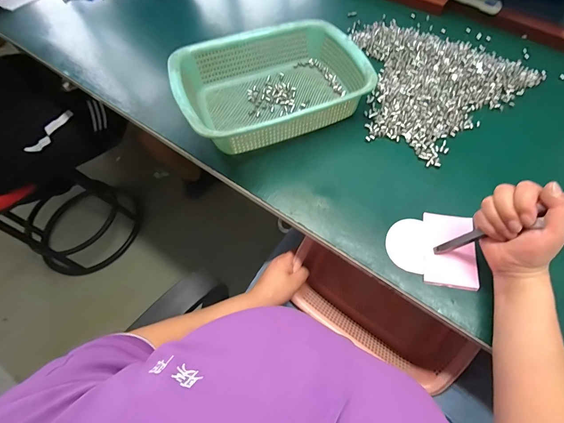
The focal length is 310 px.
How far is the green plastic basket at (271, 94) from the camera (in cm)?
51.8
